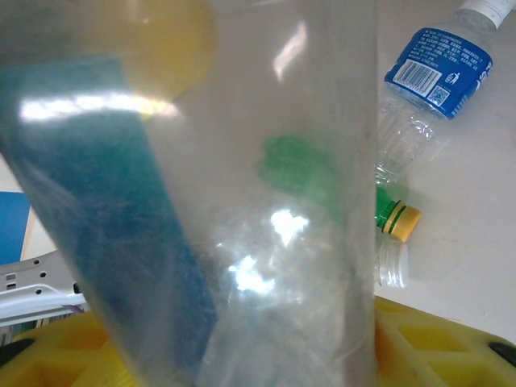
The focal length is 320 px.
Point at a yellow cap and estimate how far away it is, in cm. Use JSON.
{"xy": [401, 222], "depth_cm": 25.5}
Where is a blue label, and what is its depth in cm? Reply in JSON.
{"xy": [441, 68], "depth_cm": 22.1}
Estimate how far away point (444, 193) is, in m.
0.27
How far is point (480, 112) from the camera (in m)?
0.26
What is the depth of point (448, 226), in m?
0.26
